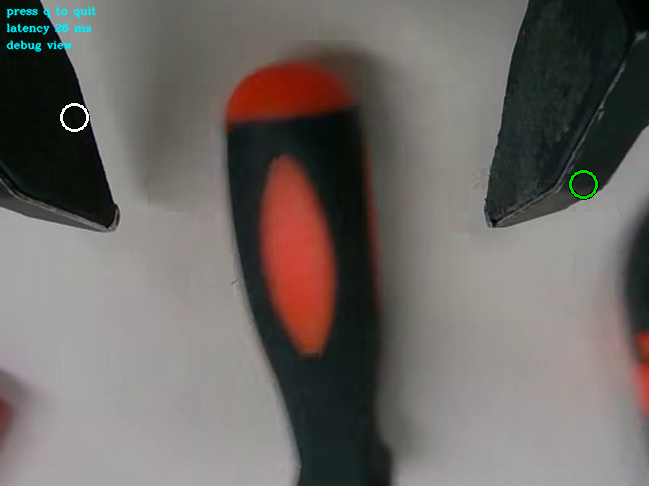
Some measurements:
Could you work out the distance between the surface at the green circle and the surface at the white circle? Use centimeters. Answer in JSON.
{"result_cm": 7.8}
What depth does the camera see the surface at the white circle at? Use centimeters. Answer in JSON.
{"result_cm": 8.4}
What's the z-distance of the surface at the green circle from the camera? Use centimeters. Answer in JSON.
{"result_cm": 7.1}
